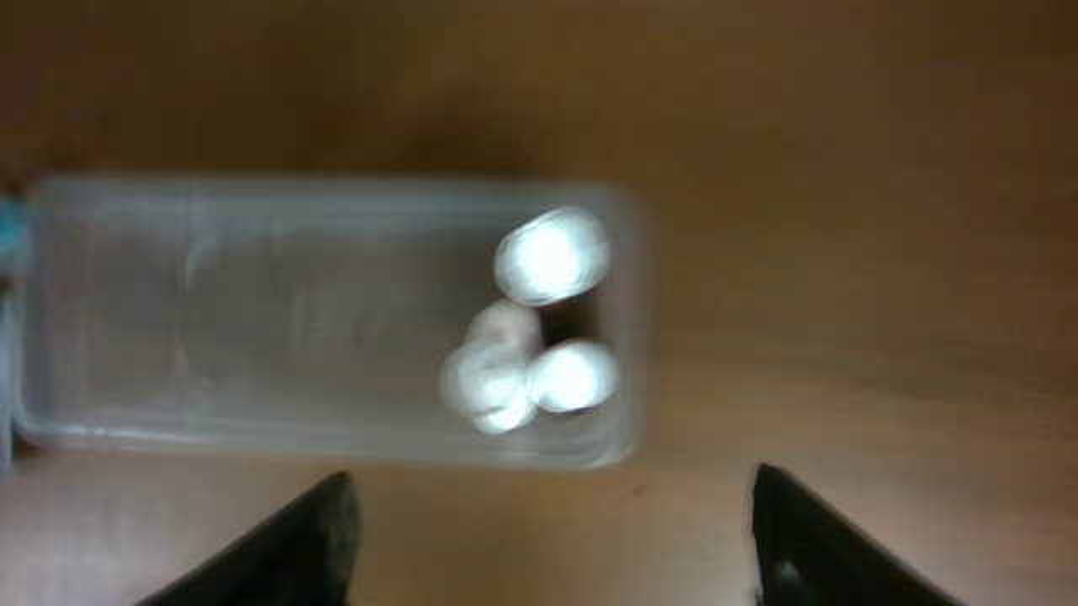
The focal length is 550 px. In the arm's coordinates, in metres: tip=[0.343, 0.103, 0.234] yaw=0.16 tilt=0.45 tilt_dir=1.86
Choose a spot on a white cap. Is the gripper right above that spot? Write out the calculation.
White cap: at (551, 260)
Spot straight below the gripper: (555, 390)
Error right in the picture ≈ -0.001 m
Error up in the picture ≈ 0.054 m
Picture right, in the arm's axes = (cos(yaw), sin(yaw)) = (cos(0.16), sin(0.16)) = (0.987, 0.159)
Picture up, in the arm's axes = (-sin(yaw), cos(yaw)) = (-0.159, 0.987)
Move = error right × picture right + error up × picture up = -0.001 × (0.987, 0.159) + 0.054 × (-0.159, 0.987) = (-0.010, 0.053) m
New position = tip + move = (0.343, 0.103) + (-0.010, 0.053) = (0.333, 0.156) m
Length of the move = √((-0.010)² + 0.053²) = 0.054 m
Lined up (within 0.02 m)? 0.054 ≥ 0.02, so no
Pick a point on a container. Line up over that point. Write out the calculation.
Container: at (245, 310)
Spot straight below the gripper: (555, 390)
Error right in the picture ≈ -0.212 m
Error up in the picture ≈ 0.033 m
Picture right, in the arm's axes = (cos(yaw), sin(yaw)) = (cos(0.16), sin(0.16)) = (0.987, 0.159)
Picture up, in the arm's axes = (-sin(yaw), cos(yaw)) = (-0.159, 0.987)
Move = error right × picture right + error up × picture up = -0.212 × (0.987, 0.159) + 0.033 × (-0.159, 0.987) = (-0.214, -0.001) m
New position = tip + move = (0.343, 0.103) + (-0.214, -0.001) = (0.129, 0.102) m
Length of the move = √((-0.214)² + (-0.001)²) = 0.214 m
Lined up before the move (within 0.02 m)? 0.214 ≥ 0.02, so no
